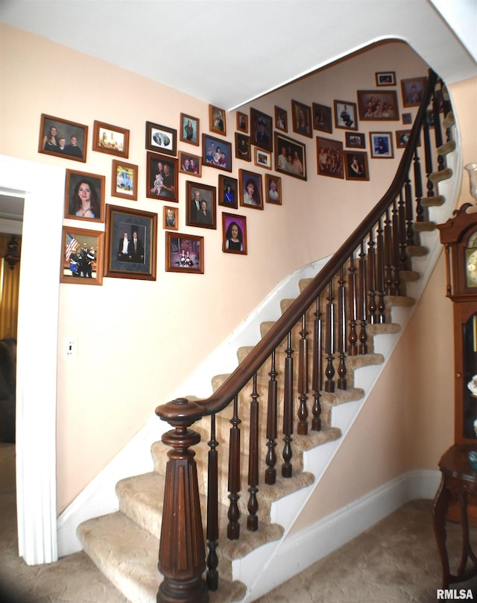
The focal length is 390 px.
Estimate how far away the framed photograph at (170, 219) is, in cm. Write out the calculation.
Edges: (170, 206), (170, 230)
Physical size ≈ 15.7 cm
Size in the image = 230 − 206 = 24 px
Depth = focal length × physical size ÷ size in the image = 390 × 15.7 ÷ 24 = 255.1 cm
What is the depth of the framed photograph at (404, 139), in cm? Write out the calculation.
Edges: (395, 139), (420, 139)
Physical size ≈ 24.1 cm
Size in the image = 420 − 395 = 25 px
Depth = focal length × physical size ÷ size in the image = 390 × 24.1 ÷ 25 = 376.0 cm
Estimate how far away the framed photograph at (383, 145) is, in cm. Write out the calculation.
Edges: (381, 132), (381, 159)
Physical size ≈ 26.1 cm
Size in the image = 159 − 132 = 27 px
Depth = focal length × physical size ÷ size in the image = 390 × 26.1 ÷ 27 = 377.0 cm
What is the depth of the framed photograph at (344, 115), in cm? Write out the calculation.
Edges: (345, 101), (345, 130)
Physical size ≈ 27.4 cm
Size in the image = 130 − 101 = 29 px
Depth = focal length × physical size ÷ size in the image = 390 × 27.4 ÷ 29 = 368.5 cm
